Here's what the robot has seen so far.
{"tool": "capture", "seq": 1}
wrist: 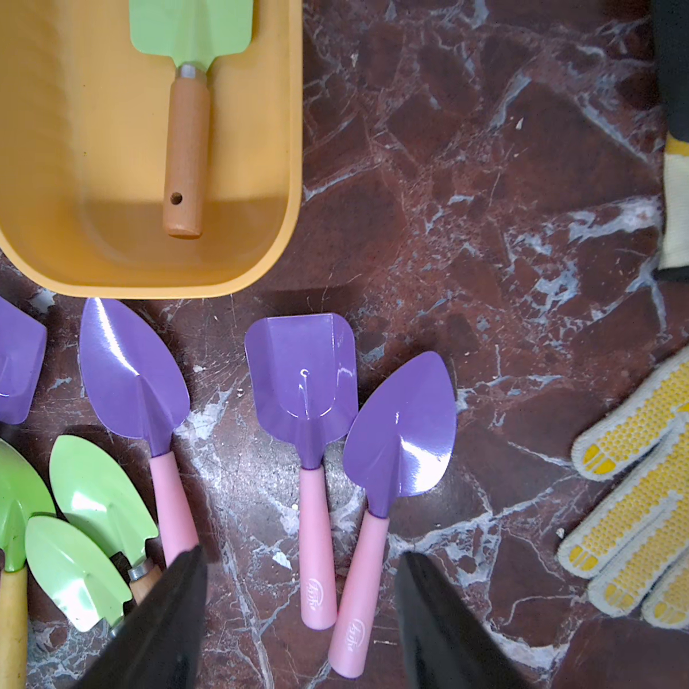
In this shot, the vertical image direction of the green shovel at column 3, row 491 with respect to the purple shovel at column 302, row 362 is down.
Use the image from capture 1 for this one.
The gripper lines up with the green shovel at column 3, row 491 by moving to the left.
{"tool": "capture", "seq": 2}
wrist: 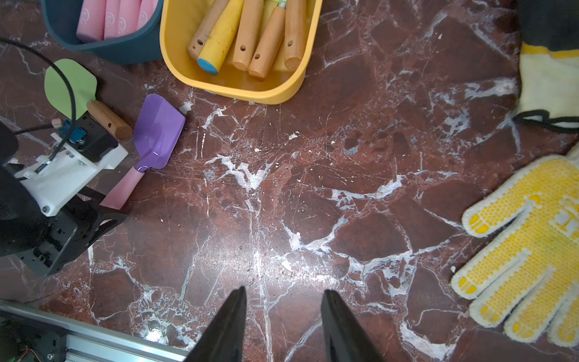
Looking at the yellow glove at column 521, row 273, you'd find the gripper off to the left in this shot.
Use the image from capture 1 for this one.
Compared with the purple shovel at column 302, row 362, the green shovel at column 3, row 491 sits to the left in the photo.
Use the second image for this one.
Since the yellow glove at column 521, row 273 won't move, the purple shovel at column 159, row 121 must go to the right in the image to meet it.
